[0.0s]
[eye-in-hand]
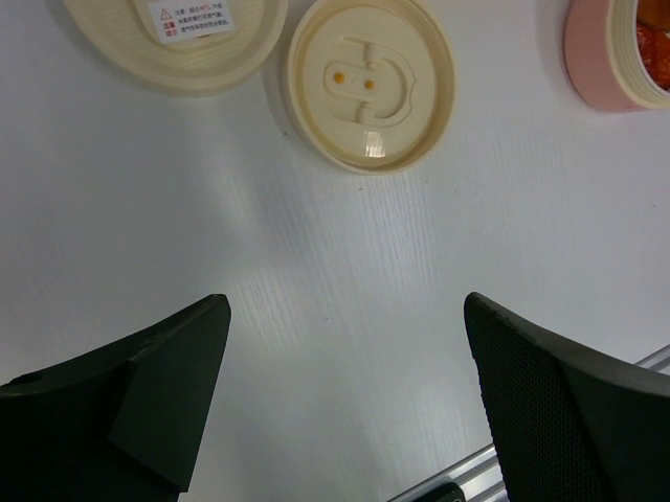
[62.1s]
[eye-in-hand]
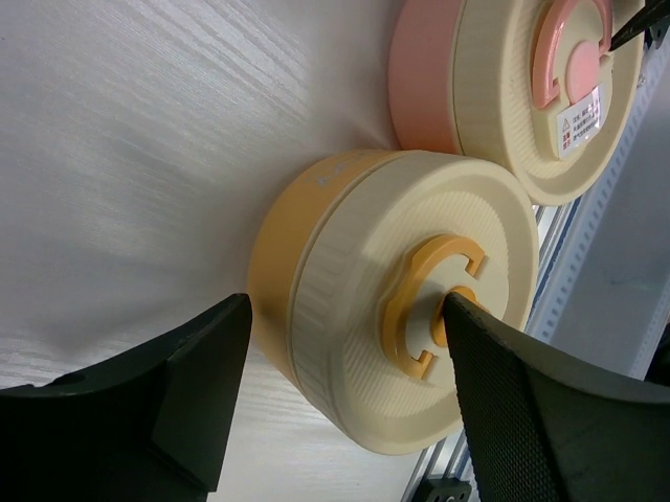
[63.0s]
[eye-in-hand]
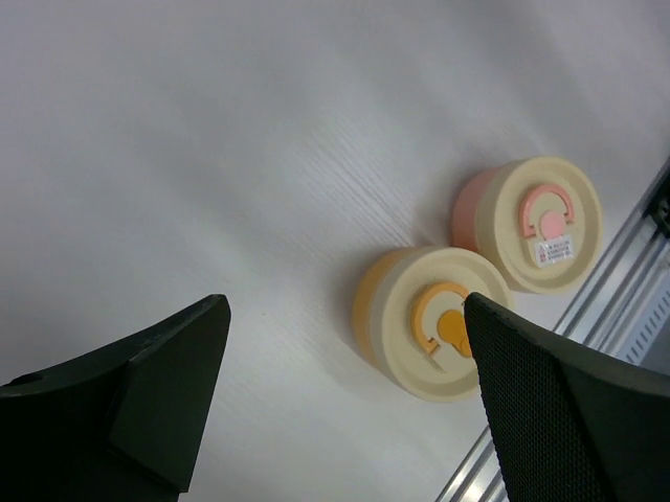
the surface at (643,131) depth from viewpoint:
472 mm.
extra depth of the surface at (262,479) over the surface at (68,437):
253 mm.
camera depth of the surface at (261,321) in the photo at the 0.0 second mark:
272 mm.
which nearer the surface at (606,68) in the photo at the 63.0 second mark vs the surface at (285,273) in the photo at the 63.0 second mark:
The surface at (285,273) in the photo at the 63.0 second mark.
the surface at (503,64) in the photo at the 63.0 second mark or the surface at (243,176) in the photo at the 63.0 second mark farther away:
The surface at (503,64) in the photo at the 63.0 second mark.
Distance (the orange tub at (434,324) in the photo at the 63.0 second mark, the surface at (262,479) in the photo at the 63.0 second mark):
183 mm.
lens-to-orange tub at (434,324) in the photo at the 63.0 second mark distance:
296 mm.
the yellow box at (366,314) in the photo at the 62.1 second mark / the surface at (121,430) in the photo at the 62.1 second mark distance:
76 mm.
